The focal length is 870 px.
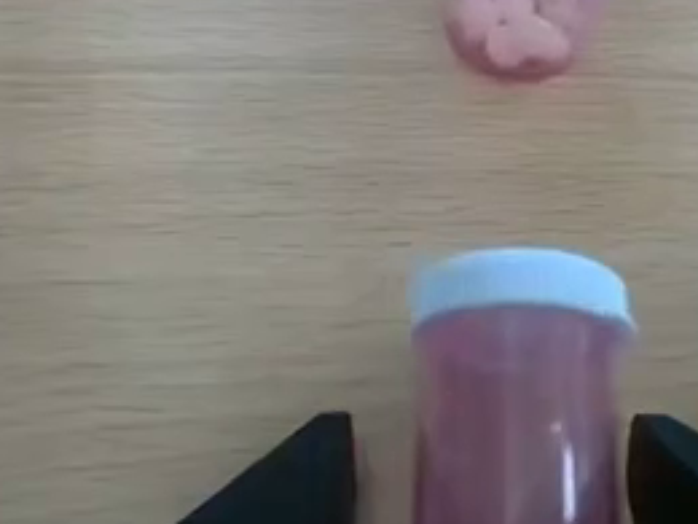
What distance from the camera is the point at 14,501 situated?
105mm

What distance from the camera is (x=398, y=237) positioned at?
0.12 meters

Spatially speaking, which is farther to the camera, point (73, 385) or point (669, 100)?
point (669, 100)

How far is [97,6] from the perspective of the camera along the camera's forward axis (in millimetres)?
143

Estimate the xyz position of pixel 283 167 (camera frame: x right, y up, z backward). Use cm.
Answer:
(-0.9, 1.3, -12.9)

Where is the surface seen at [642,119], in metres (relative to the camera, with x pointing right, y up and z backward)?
(0.046, 0.022, -0.134)

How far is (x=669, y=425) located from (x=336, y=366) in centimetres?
4.2

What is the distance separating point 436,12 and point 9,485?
9.4 cm

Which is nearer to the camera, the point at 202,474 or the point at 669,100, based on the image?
the point at 202,474

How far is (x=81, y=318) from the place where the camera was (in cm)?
11.8

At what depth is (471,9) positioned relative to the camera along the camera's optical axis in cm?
12.9

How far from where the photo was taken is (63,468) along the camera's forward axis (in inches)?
4.23

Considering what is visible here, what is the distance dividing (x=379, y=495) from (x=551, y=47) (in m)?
0.07

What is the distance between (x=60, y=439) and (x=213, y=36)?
0.217ft

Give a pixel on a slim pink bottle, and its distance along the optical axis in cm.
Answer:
(511, 522), 8.9 cm

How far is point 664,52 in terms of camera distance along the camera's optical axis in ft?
0.46

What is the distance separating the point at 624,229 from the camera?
0.407 feet

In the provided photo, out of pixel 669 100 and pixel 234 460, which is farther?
pixel 669 100
